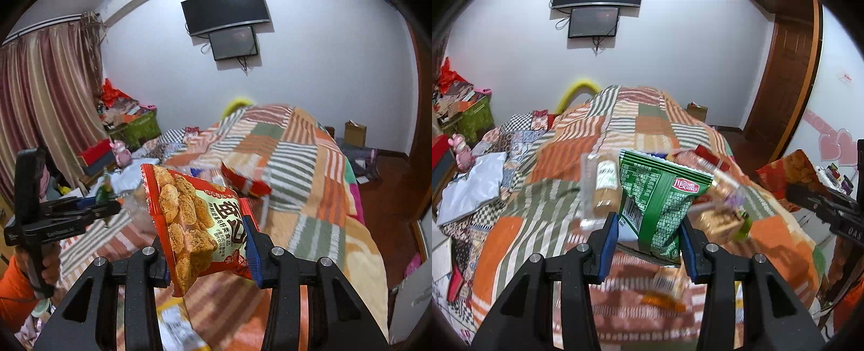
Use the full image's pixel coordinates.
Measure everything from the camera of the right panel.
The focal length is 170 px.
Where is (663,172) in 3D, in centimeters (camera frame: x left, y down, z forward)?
(-0.9, -0.1, 9.8)

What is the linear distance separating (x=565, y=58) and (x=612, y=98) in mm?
982

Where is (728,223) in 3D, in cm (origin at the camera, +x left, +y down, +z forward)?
(-11.4, 7.0, 21.1)

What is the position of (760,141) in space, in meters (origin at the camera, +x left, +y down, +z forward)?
(-1.464, -0.434, 1.788)

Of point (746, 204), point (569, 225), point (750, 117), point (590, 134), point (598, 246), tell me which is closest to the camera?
point (598, 246)

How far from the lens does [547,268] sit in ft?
0.197

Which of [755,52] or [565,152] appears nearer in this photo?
[565,152]

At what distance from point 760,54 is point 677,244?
2492 mm

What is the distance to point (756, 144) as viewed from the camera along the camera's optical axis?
1855mm

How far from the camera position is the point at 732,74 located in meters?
1.523

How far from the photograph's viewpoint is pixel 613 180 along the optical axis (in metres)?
0.204

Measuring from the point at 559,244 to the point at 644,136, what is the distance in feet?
1.051

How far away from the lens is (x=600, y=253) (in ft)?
0.243

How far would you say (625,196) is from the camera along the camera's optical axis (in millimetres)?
106

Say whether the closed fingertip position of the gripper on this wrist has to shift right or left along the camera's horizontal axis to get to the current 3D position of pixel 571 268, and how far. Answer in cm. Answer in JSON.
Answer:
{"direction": "left", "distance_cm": 3.4}

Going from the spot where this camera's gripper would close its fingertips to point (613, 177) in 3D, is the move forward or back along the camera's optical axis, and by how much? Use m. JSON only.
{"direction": "forward", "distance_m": 0.080}

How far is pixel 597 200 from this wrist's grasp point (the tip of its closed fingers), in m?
0.073

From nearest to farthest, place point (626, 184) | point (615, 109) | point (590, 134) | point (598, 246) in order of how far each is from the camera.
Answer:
point (598, 246)
point (626, 184)
point (590, 134)
point (615, 109)

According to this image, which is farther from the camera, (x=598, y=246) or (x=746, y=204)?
(x=746, y=204)

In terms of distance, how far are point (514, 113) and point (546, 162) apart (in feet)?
4.600

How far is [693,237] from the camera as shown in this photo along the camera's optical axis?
0.086 m

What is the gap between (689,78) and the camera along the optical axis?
58.04 inches

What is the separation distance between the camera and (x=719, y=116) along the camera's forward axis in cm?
193.4

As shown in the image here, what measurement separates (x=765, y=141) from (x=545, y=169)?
2235mm

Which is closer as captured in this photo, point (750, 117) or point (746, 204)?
point (746, 204)

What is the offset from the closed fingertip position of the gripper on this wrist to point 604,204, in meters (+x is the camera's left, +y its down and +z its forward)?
(0.048, -0.003, 0.041)

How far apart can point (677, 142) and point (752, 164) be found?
1653mm
